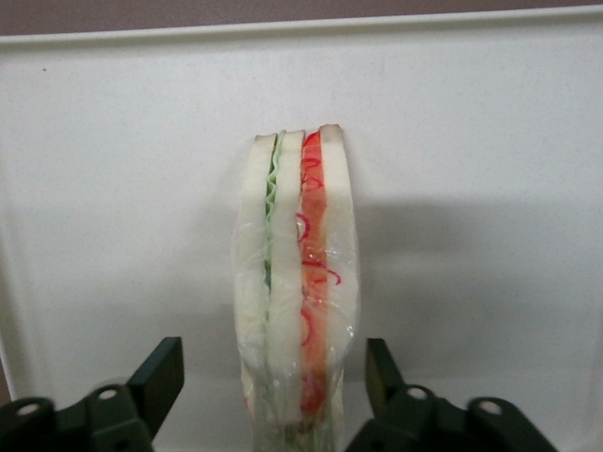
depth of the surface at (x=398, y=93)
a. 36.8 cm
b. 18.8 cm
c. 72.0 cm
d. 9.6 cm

b

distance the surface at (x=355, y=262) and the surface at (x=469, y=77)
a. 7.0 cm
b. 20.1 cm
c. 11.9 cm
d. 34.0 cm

c

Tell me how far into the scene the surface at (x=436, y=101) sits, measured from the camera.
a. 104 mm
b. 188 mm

b

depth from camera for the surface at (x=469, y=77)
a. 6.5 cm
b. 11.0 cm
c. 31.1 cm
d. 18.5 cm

d

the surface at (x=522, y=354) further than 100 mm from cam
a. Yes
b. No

a

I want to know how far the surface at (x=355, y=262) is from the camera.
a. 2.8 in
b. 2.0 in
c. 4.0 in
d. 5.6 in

d

